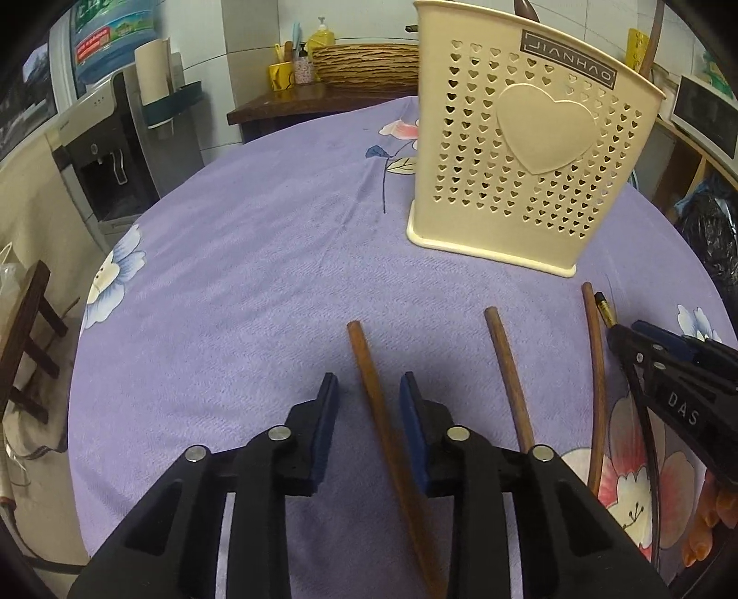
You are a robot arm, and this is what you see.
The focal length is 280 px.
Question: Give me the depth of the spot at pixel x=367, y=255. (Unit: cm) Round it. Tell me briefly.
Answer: The camera sees the spot at pixel x=367, y=255 at a depth of 18 centimeters.

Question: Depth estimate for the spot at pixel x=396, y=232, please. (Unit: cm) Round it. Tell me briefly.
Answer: The distance between the lens and the spot at pixel x=396, y=232 is 19 centimeters.

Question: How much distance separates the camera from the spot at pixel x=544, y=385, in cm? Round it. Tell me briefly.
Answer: From where the picture was taken, the spot at pixel x=544, y=385 is about 12 centimeters away.

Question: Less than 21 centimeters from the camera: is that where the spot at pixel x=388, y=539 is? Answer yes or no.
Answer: yes

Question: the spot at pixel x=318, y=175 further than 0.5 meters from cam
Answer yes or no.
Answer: no

